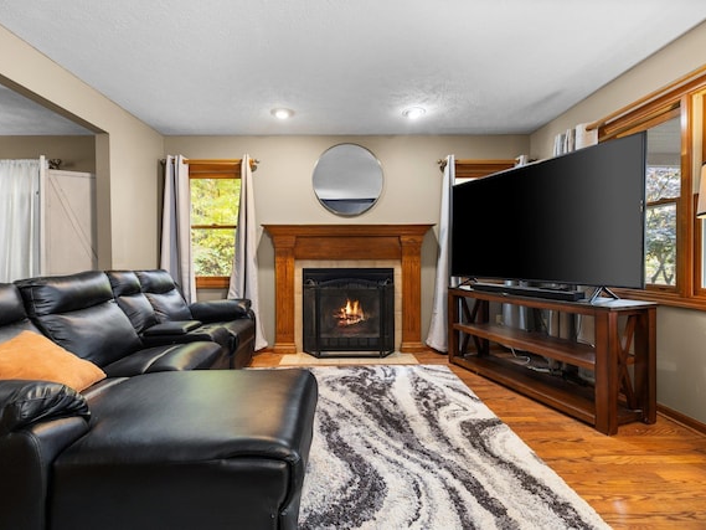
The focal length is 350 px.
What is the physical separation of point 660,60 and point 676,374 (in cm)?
212

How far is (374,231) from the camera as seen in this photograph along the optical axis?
3898 millimetres

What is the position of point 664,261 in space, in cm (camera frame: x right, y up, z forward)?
(218, 3, 248)

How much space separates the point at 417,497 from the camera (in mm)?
1519

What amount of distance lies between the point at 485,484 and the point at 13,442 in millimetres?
1755

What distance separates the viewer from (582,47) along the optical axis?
237cm

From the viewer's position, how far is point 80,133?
3858 mm

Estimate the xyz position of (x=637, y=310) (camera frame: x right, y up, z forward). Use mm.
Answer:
(1786, -289, 2226)

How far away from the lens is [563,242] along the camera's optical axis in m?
2.60

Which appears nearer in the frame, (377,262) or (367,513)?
(367,513)

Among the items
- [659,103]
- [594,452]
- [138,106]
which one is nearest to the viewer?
[594,452]

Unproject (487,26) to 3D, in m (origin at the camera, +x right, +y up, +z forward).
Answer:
(0.81, 1.45, 2.14)

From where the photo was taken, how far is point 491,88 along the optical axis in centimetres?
294

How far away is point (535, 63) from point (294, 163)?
8.08 ft

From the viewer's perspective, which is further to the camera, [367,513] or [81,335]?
[81,335]

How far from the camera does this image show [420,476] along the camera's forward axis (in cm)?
167

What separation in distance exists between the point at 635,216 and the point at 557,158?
728 mm

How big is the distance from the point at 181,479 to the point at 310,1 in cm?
226

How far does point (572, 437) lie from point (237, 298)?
3.08m

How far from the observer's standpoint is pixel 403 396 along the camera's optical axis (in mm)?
2651

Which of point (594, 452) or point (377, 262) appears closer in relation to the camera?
point (594, 452)

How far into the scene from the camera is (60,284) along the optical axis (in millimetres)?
1996

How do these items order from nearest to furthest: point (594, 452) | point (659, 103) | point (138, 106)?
point (594, 452)
point (659, 103)
point (138, 106)
